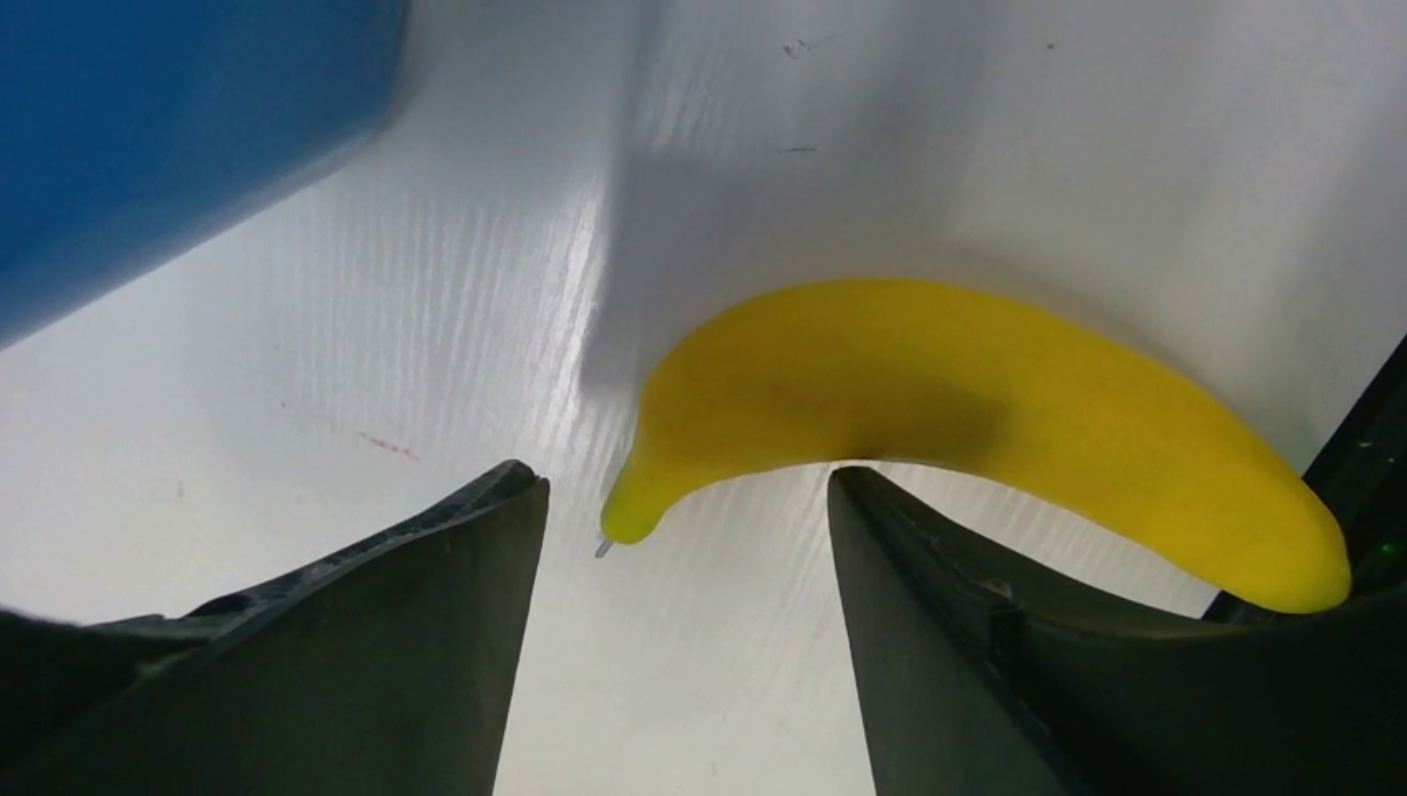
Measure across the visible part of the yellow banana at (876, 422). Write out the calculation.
True size ~ 14.1 cm
Edges: (641, 398), (1287, 465)
Size in the image = sqrt((1287 - 641)**2 + (465 - 398)**2) = 649 px
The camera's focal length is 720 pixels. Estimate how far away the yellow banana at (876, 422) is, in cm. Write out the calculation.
Depth = focal length * true size / size in the image = 720 * 14.1 / 649 = 15.6 cm
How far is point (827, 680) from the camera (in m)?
0.20
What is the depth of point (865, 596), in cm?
12.1
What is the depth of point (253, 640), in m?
0.05
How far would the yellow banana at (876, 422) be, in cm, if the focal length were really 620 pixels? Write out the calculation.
Depth = focal length * true size / size in the image = 620 * 14.1 / 649 = 13.5 cm
